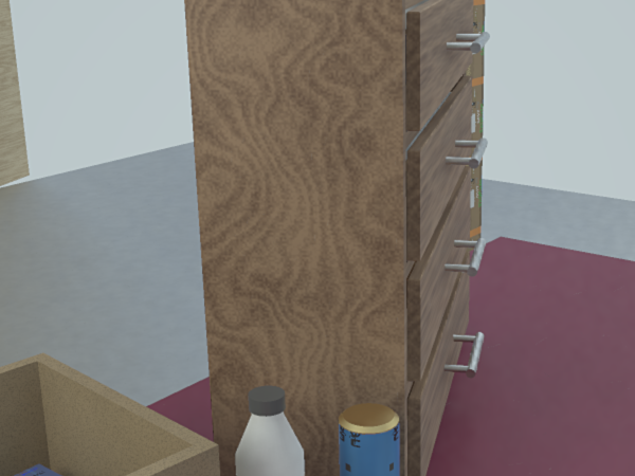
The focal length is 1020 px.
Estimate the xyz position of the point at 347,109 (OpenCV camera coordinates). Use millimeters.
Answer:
(26, -109, 867)

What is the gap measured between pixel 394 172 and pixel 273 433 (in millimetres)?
241

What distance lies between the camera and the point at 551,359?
1.314 metres

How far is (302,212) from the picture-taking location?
0.904m

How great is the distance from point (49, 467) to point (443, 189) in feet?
1.570

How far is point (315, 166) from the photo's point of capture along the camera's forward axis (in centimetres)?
88.9

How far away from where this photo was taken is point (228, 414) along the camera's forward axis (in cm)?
98.3

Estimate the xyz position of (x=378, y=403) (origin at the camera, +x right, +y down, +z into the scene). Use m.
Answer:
(0.056, 0.153, 0.941)

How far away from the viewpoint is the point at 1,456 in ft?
3.039

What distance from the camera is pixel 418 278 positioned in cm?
92.2

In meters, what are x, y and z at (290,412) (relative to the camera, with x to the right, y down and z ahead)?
(-0.026, 0.165, 0.966)

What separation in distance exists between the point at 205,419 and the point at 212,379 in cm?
22.1

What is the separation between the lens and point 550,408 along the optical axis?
3.871 ft

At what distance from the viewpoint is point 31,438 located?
0.944 m

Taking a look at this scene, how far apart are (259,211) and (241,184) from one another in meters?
0.029

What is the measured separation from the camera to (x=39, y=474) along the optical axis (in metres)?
0.908
